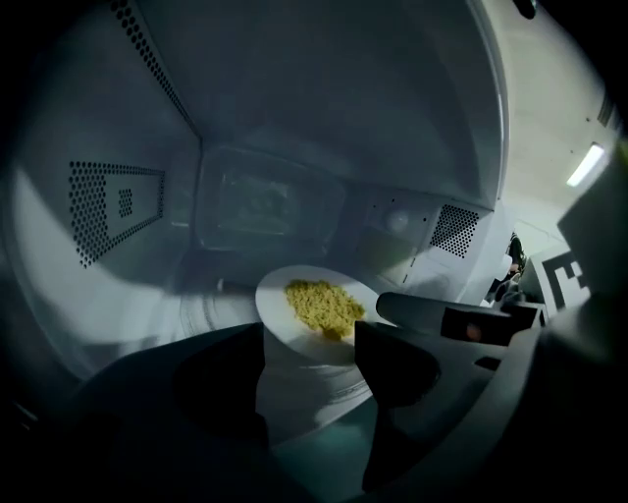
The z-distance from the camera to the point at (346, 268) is 0.300 metres.
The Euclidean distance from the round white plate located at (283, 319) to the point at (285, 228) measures 0.207 metres.
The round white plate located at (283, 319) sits 0.119 metres from the camera.
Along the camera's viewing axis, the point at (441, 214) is 0.155 metres out.
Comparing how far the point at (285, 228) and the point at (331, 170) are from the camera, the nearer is the point at (331, 170).
